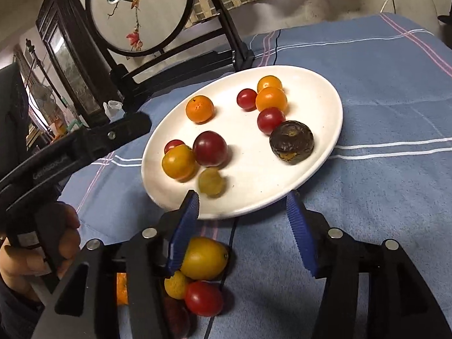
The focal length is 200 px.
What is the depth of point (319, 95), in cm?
22.9
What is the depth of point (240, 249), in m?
0.15
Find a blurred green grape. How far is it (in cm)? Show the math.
Position in the image: (210, 181)
Opposite edges: (198, 182), (226, 182)
Size in pixels = 226 - 198 = 28 px
True size ≈ 2.8 cm
Distance from the camera = focal length · true size / size in pixels = 200 · 2.8 / 28 = 20.0 cm
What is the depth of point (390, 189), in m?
0.14
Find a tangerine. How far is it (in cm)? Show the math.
Position in the image: (200, 108)
Opposite edges: (190, 120), (210, 99)
Size in pixels = √((210 - 190)² + (120 - 99)²) = 29 px
True size ≈ 4.3 cm
Distance from the camera = focal length · true size / size in pixels = 200 · 4.3 / 29 = 29.7 cm
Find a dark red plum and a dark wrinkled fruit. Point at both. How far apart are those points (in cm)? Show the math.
Dark red plum: at (210, 148), depth ≈ 20.7 cm
Dark wrinkled fruit: at (291, 141), depth ≈ 18.3 cm
Gap in the image plane ≈ 8.0 cm
Depth gap = 20.7 - 18.3 = 2.4 cm
Distance = √(gap in the image plane² + depth gap²) = √(8.0² + 2.4²) = 8.4 cm
